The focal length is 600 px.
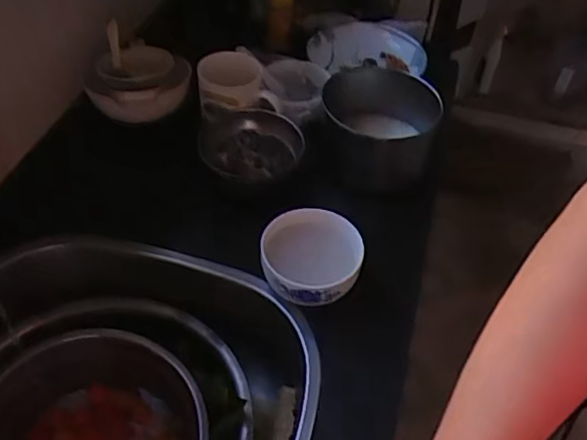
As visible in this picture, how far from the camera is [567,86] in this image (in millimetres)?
2098

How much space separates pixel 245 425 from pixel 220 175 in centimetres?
26.5

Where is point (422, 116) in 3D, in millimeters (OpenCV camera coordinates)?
(162, -130, 756)

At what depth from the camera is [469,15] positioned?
203.3 cm

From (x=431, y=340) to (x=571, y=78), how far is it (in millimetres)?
1193

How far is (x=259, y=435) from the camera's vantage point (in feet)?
1.994

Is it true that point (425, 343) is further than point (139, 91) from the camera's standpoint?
Yes

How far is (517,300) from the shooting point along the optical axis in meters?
0.367

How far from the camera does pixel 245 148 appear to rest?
2.317 feet

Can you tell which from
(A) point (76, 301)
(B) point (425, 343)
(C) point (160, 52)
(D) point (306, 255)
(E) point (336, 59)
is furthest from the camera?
(B) point (425, 343)

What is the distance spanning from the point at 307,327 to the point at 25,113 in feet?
2.324

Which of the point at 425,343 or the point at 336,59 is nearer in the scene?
the point at 336,59

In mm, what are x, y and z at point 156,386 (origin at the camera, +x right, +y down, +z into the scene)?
(-146, 177, 642)

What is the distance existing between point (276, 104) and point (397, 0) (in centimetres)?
52.2

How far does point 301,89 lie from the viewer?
79.1 centimetres

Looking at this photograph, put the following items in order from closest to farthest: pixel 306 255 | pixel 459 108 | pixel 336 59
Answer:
pixel 306 255
pixel 336 59
pixel 459 108

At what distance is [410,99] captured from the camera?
74.9cm

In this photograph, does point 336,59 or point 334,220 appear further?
point 336,59

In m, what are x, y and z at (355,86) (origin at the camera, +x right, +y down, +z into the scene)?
(0.076, -0.165, 0.742)

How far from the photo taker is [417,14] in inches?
47.88

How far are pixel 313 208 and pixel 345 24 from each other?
391 mm

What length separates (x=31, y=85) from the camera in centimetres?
101.5

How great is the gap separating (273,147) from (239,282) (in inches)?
6.71
